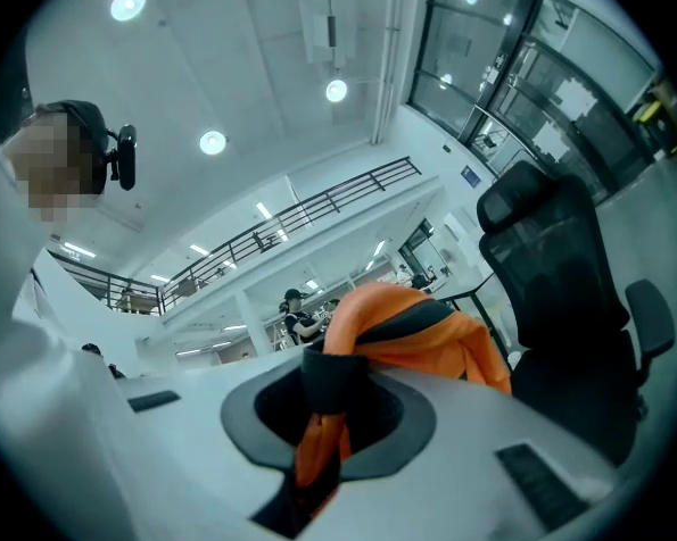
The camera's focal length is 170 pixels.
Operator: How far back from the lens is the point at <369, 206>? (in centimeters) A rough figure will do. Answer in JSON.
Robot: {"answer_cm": 310}
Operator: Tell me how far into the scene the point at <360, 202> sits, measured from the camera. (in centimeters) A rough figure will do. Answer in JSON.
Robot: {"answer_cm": 316}
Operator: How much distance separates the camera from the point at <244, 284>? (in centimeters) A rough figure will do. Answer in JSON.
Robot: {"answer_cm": 286}
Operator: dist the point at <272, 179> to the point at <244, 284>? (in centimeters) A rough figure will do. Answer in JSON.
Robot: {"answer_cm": 259}
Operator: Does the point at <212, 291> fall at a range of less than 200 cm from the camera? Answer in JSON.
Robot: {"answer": false}
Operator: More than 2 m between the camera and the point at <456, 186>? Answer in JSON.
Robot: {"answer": true}
